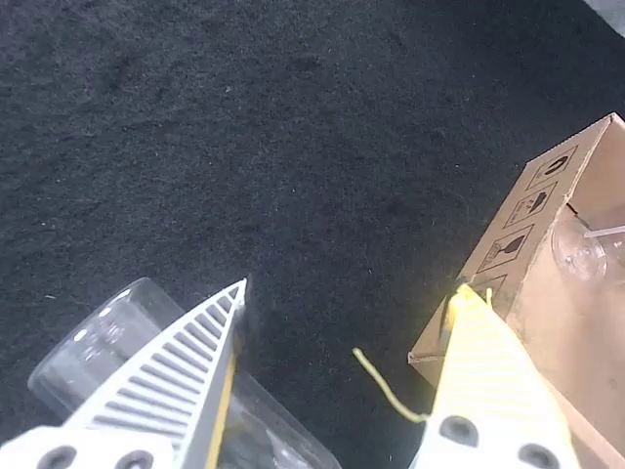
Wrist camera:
point (330, 58) or point (320, 222) farther away = point (330, 58)
Distance (point (384, 328), point (320, 222)) = 52 millimetres
depth of the cardboard box at (527, 226) = 190 millimetres
